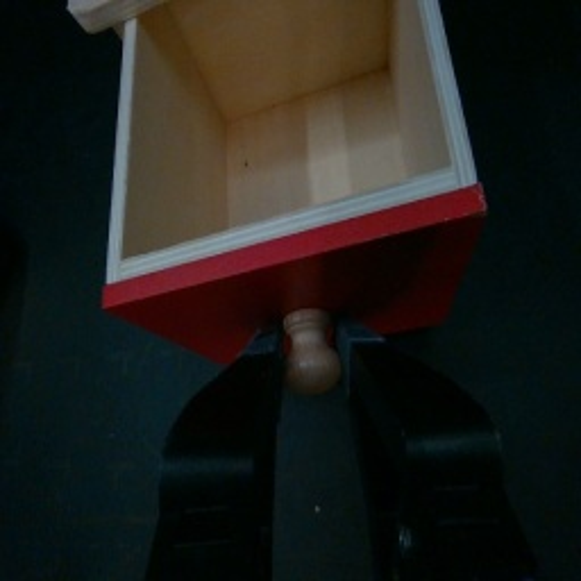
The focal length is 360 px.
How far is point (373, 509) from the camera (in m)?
0.101
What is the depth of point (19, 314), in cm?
26.5
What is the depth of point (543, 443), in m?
0.154
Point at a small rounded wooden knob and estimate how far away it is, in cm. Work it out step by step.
Pixel: (309, 355)
Opposite edges: (287, 352), (335, 350)
Size in the image = √((335 − 287)² + (352 − 350)²) = 48 px
Physical size ≈ 1.7 cm
Distance from the camera = focal length × physical size ÷ size in the image = 360 × 1.7 ÷ 48 = 12.8 cm
